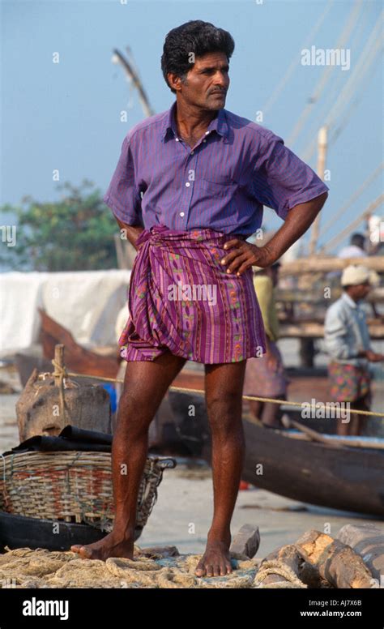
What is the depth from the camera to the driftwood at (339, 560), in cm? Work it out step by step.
Edges: (309, 532), (369, 587)
Physical size across the line of sight ≈ 30.8 cm
Size in the image = sqrt((369 - 309)^2 + (587 - 532)^2) = 81 px
Focal length ≈ 1020 px
Depth = focal length * physical size / size in the image = 1020 * 30.8 / 81 = 387.9 cm
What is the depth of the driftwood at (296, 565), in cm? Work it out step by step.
Edges: (254, 580), (329, 585)
Physical size across the line of sight ≈ 27.3 cm
Size in the image = sqrt((329 - 254)^2 + (585 - 580)^2) = 75 px
Depth = focal length * physical size / size in the image = 1020 * 27.3 / 75 = 371.3 cm
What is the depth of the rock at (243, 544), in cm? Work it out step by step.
Edges: (245, 524), (245, 560)
Physical size across the line of sight ≈ 15.6 cm
Size in the image = 560 - 524 = 36 px
Depth = focal length * physical size / size in the image = 1020 * 15.6 / 36 = 442.0 cm
